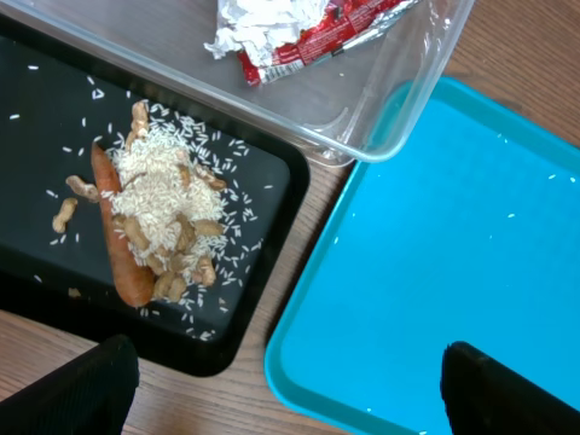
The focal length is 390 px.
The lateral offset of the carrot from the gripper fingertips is 0.117 metres to the left.
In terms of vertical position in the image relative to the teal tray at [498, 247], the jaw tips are further down.
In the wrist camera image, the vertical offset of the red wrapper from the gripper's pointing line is 0.053 metres up.
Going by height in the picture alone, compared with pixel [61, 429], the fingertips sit higher.
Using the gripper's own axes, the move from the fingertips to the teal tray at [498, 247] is 0.185 metres to the right, 0.103 metres down and 0.231 metres forward.
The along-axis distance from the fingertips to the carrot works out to 0.171 metres.
